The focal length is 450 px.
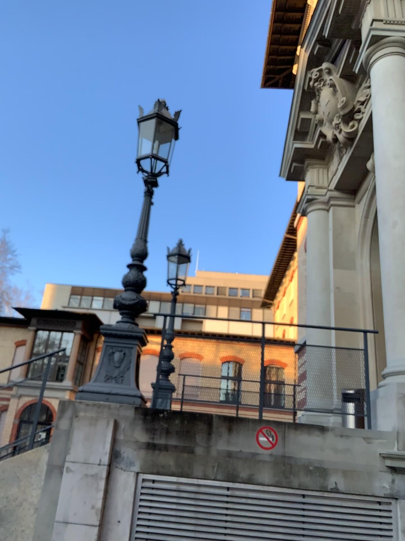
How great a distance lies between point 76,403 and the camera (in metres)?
4.19

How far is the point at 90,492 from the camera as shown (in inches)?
151

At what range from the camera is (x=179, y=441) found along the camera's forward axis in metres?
4.07

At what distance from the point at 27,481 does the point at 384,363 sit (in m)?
3.66

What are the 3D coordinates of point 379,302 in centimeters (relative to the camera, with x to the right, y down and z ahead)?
(193, 40, 489)

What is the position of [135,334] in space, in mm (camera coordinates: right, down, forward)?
(-698, 721, 4727)

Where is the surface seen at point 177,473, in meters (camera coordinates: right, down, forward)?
(-0.22, 1.84, 3.99)

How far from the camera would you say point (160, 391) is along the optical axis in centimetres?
464

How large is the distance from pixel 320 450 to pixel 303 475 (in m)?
0.27

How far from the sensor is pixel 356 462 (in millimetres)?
3992

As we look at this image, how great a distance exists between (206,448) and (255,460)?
444 mm

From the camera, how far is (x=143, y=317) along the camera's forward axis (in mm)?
4957

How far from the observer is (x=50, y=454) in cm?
401

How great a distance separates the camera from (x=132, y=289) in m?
4.93

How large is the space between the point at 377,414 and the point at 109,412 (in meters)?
2.50

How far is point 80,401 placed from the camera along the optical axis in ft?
13.8
